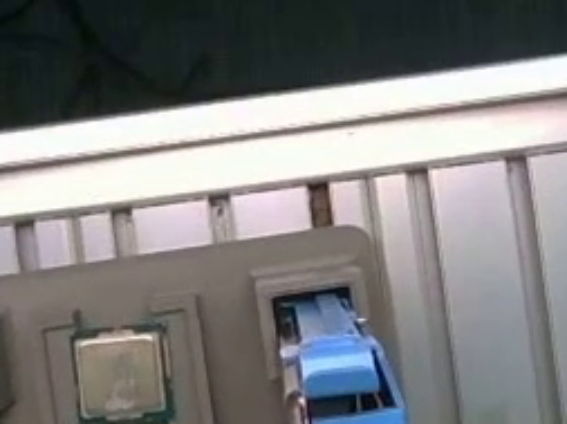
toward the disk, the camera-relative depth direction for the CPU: closer
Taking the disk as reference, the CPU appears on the left side in the photo.
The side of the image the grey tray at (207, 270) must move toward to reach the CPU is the left.
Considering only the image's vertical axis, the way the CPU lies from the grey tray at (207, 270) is down.
